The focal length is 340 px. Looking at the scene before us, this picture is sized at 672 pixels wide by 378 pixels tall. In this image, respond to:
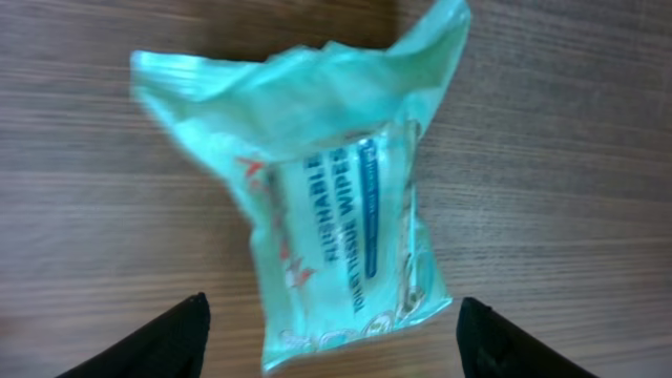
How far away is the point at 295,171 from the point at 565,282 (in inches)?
7.79

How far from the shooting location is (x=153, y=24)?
91mm

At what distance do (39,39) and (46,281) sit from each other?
0.298 ft

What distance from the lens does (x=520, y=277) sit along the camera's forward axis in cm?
18.8

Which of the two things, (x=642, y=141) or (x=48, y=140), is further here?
(x=642, y=141)

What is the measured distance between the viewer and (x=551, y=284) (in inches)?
7.77

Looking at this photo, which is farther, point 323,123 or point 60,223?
point 60,223

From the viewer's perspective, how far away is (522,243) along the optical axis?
0.172 m

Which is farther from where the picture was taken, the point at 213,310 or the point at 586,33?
the point at 213,310

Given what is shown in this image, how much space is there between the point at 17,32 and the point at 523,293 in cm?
24.3

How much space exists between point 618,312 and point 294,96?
27.8 centimetres

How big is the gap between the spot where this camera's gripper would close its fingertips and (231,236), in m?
0.058

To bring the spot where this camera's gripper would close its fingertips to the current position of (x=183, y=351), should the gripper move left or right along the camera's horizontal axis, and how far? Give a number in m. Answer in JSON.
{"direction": "left", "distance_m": 0.035}

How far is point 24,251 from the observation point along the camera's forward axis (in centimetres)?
12.0

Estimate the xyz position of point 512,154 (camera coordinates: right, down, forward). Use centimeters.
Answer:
(7.4, -1.4, 14.0)

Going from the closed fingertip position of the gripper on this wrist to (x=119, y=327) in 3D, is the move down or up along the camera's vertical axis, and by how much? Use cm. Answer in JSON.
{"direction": "down", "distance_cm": 2.6}

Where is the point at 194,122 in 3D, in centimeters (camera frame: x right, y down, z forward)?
(-3.3, -1.6, 8.1)

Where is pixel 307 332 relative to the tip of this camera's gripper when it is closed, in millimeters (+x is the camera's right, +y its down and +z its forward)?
(-9, 15, 22)

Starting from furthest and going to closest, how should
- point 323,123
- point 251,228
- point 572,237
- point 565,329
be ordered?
point 565,329
point 572,237
point 251,228
point 323,123

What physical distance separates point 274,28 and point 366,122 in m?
0.042

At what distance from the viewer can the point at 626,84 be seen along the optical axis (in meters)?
0.132

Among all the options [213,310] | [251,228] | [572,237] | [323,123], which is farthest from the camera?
[572,237]

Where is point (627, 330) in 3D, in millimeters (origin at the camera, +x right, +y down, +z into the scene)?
(217, 105, 249)

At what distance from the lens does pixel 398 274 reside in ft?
0.386

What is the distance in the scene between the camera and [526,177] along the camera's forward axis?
0.486ft

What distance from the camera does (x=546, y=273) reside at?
190 mm

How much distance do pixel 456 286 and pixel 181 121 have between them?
0.514 ft
